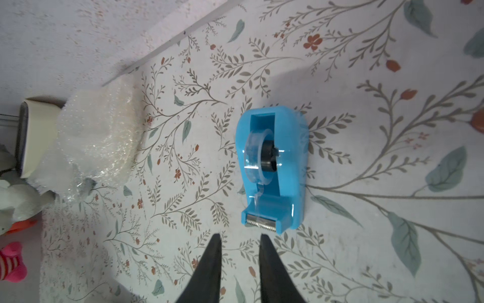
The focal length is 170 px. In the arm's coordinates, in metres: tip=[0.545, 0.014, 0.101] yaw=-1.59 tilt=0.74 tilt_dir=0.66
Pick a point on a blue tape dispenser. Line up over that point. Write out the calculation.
Blue tape dispenser: pixel (273, 134)
Going straight down, the gripper lands at: (268, 222)
Error right in the image ≈ 0.005 m
Error up in the image ≈ 0.065 m
Image right, in the arm's axes = (cos(yaw), sin(yaw)) = (cos(-1.59), sin(-1.59)) = (-0.019, -1.000)
Image up, in the arm's axes = (-sin(yaw), cos(yaw)) = (1.000, -0.019)
Move = error right × image right + error up × image up = 0.005 × (-0.019, -1.000) + 0.065 × (1.000, -0.019) = (0.065, -0.006) m
Target = tip + move = (0.545, 0.014) + (0.065, -0.006) = (0.610, 0.008) m
Length of the move = √(0.065² + (-0.006)²) = 0.065 m
Lined up to begin with (within 0.02 m)? 0.065 ≥ 0.02, so no
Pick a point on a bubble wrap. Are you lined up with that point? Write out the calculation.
Bubble wrap: pixel (99, 119)
Going straight down, the gripper lands at: (268, 222)
Error right in the image ≈ -0.266 m
Error up in the image ≈ 0.105 m
Image right, in the arm's axes = (cos(yaw), sin(yaw)) = (cos(-1.59), sin(-1.59)) = (-0.019, -1.000)
Image up, in the arm's axes = (-sin(yaw), cos(yaw)) = (1.000, -0.019)
Move = error right × image right + error up × image up = -0.266 × (-0.019, -1.000) + 0.105 × (1.000, -0.019) = (0.110, 0.264) m
Target = tip + move = (0.545, 0.014) + (0.110, 0.264) = (0.655, 0.278) m
Length of the move = √(0.110² + 0.264²) = 0.286 m
Lined up (within 0.02 m)? 0.286 ≥ 0.02, so no
